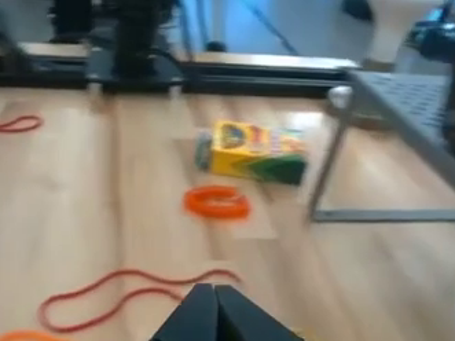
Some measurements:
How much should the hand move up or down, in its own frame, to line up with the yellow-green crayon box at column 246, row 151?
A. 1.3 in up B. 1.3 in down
B
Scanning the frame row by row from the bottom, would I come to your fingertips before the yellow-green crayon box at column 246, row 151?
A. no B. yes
B
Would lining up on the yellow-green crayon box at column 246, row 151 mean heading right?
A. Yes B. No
A
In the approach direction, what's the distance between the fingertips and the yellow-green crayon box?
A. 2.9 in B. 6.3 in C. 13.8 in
C
